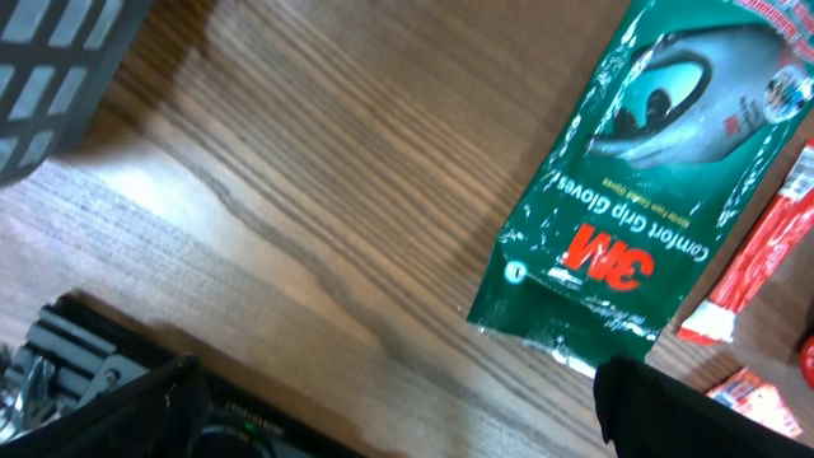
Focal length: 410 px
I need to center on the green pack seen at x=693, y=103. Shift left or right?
right

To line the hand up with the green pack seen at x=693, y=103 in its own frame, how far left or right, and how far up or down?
right by 0.165m, then up by 0.034m

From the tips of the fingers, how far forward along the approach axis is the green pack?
0.173m

